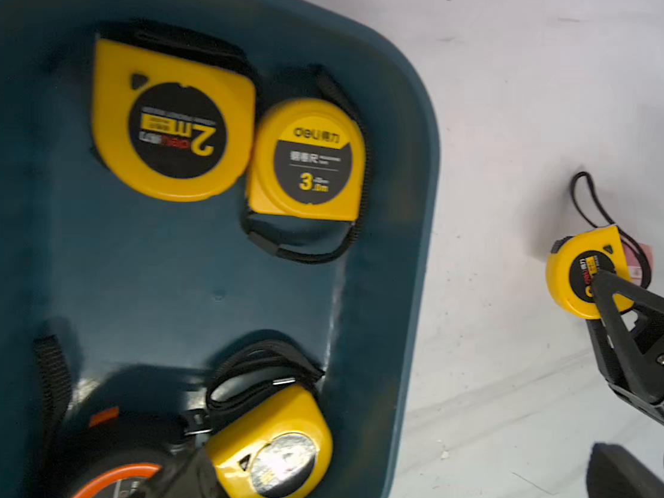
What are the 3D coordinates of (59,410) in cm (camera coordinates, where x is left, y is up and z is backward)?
(11.4, -6.4, -19.1)

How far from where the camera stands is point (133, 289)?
20.3 centimetres

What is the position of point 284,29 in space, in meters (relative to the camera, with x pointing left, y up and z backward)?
(0.018, 0.081, -0.159)

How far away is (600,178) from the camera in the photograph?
1.063ft

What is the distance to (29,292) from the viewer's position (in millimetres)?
182

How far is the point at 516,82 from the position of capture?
0.263 m

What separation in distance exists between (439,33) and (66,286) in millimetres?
228

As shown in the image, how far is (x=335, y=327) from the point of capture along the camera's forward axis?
9.71 inches

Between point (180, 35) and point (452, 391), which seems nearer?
point (180, 35)

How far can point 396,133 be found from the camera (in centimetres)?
19.1

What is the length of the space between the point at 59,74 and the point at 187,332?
0.119 meters

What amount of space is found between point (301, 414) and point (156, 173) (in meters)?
0.135

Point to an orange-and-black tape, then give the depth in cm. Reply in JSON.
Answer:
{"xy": [104, 496], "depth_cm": 18.3}

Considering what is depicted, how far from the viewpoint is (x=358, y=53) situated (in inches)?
6.47

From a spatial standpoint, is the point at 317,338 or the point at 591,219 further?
the point at 591,219

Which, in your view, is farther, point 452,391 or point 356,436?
point 452,391

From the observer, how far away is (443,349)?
0.967ft

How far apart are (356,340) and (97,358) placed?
0.124 m
